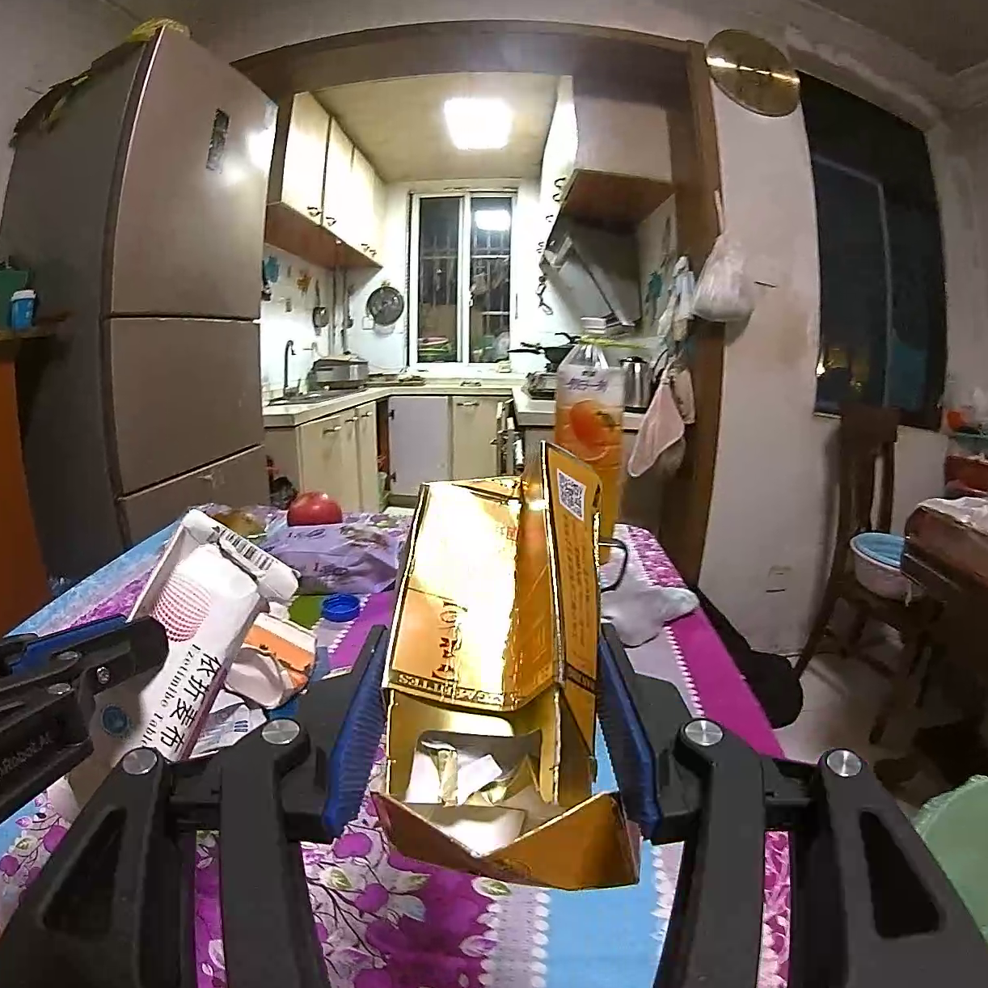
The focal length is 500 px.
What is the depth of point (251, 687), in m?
0.306
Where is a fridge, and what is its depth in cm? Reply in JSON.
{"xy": [137, 182], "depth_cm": 61.8}
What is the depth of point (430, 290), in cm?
345.1
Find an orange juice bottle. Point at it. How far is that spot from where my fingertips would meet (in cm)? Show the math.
Where the fingertips would meet: pixel (497, 646), depth ≈ 12.9 cm
Orange juice bottle: pixel (590, 386), depth ≈ 54.9 cm
Forward = object depth - fingertip depth = 54.9 - 12.9 = 42.0 cm
Right of the fingertips ≈ 11.0 cm
Down from the fingertips ≈ -17.7 cm
Distance = sqrt(forward^2 + right^2 + down^2) = sqrt(42.0^2 + 11.0^2 + (-17.7)^2) = 46.9 cm
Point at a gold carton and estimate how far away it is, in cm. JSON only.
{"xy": [491, 667], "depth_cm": 10.9}
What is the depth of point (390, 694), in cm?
10.3
